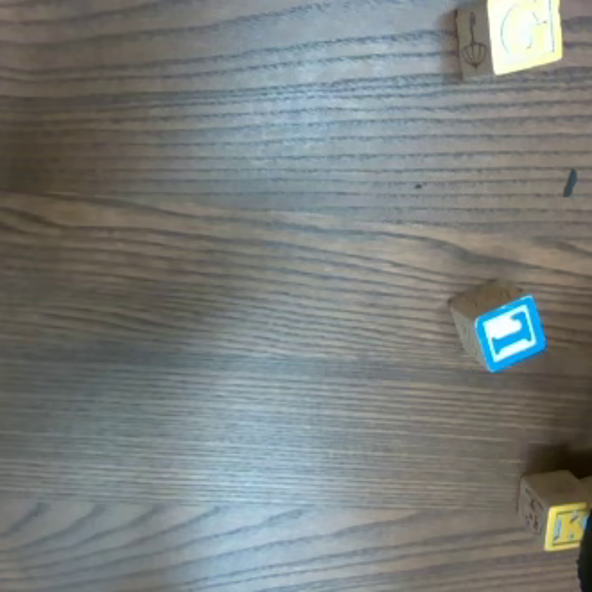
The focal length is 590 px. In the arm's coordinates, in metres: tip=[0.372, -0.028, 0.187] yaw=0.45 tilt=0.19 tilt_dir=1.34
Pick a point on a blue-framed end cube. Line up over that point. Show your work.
Blue-framed end cube: at (508, 329)
Spot straight below the gripper: (219, 271)
Gap right in the picture ≈ 0.134 m
Gap up in the picture ≈ -0.023 m
Picture right, in the arm's axes = (cos(yaw), sin(yaw)) = (cos(0.45), sin(0.45)) = (0.900, 0.435)
Picture up, in the arm's axes = (-sin(yaw), cos(yaw)) = (-0.435, 0.900)
Move = gap right · picture right + gap up · picture up = 0.134 · (0.900, 0.435) + (-0.023) · (-0.435, 0.900) = (0.131, 0.038) m
New position = tip + move = (0.372, -0.028) + (0.131, 0.038) = (0.503, 0.010) m
Distance to move = √(0.131² + 0.038²) = 0.136 m
Lined up before moving (within 0.02 m)? 0.136 ≥ 0.02, so no
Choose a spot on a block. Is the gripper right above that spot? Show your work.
Block: at (508, 27)
Spot straight below the gripper: (219, 271)
Gap right in the picture ≈ 0.115 m
Gap up in the picture ≈ 0.105 m
Picture right, in the arm's axes = (cos(yaw), sin(yaw)) = (cos(0.45), sin(0.45)) = (0.900, 0.435)
Picture up, in the arm's axes = (-sin(yaw), cos(yaw)) = (-0.435, 0.900)
Move = gap right · picture right + gap up · picture up = 0.115 · (0.900, 0.435) + 0.105 · (-0.435, 0.900) = (0.058, 0.145) m
New position = tip + move = (0.372, -0.028) + (0.058, 0.145) = (0.430, 0.117) m
Distance to move = √(0.058² + 0.145²) = 0.156 m
Lined up (within 0.02 m)? 0.156 ≥ 0.02, so no
